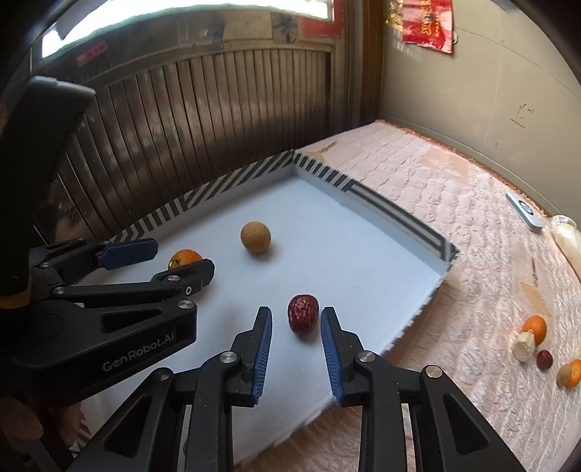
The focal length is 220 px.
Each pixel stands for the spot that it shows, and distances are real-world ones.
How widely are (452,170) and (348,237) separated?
0.307 m

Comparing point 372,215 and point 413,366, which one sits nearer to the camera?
point 413,366

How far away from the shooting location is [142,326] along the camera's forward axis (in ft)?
0.207

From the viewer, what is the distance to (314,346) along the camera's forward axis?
0.145 m

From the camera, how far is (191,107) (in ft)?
0.907

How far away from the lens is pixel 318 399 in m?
0.121

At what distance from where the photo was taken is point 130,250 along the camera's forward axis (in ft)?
0.458

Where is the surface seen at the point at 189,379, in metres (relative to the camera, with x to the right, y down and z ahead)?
(-0.038, 0.045, 0.067)

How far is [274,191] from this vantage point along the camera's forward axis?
0.261 meters

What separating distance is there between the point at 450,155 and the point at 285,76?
1.314ft

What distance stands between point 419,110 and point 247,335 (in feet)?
2.570

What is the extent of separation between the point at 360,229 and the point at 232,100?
329mm

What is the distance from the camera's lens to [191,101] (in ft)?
0.886

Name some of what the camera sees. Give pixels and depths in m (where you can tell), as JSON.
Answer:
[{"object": "tray", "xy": [407, 218], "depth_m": 0.180}, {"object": "date", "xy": [303, 314], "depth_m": 0.140}, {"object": "leftover fruits", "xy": [544, 360]}, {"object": "tan fruit", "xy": [255, 237], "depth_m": 0.185}, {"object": "orange", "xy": [185, 257], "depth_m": 0.161}]

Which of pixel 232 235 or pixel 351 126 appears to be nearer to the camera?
pixel 232 235

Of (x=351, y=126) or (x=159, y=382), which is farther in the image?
(x=351, y=126)

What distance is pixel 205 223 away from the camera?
0.230 metres

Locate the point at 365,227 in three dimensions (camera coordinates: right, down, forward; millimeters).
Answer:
(74, -32, 217)
